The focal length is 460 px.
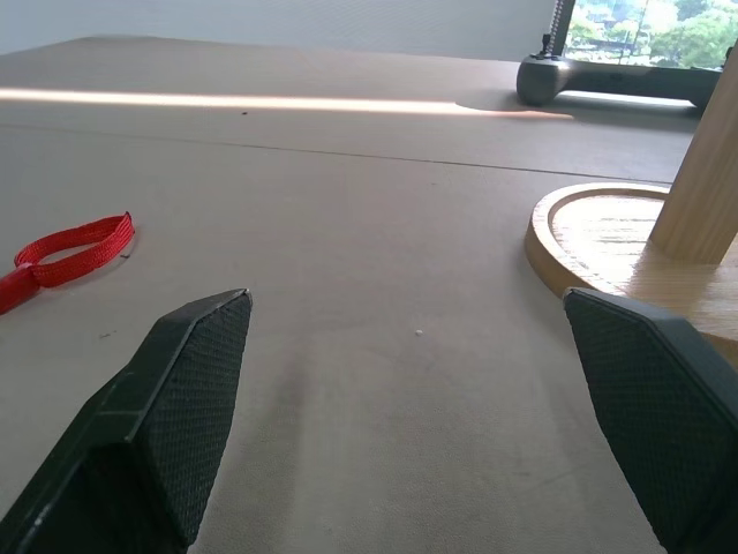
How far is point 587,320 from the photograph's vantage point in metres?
0.093

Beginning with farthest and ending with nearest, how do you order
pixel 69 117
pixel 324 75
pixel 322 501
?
pixel 324 75 > pixel 69 117 > pixel 322 501

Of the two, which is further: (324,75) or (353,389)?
(324,75)

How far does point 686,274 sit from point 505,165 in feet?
0.446

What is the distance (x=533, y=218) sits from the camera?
0.206 meters

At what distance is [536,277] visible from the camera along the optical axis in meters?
0.184

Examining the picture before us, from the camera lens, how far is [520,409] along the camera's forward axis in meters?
0.126

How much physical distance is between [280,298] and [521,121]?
298 mm

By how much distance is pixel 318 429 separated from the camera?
0.118 metres

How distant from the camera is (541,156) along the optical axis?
30.2 cm

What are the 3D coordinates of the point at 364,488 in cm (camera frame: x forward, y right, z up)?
(10.5, -0.1, -4.9)

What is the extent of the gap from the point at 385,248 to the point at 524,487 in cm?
11.0

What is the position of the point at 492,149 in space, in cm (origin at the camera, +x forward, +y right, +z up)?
(31.1, 8.5, 8.8)

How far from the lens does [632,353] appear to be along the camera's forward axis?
0.250ft

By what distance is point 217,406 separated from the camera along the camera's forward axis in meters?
0.083

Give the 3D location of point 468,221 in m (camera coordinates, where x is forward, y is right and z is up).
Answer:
(0.219, 0.048, 0.027)

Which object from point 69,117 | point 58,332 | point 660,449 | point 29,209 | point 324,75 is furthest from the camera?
point 324,75

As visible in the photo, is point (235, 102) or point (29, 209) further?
point (235, 102)

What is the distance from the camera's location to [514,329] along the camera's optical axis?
0.155m

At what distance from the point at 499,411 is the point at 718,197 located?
0.126m

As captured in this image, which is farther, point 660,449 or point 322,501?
point 322,501

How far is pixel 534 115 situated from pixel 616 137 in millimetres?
73

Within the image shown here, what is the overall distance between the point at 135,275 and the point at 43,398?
59mm
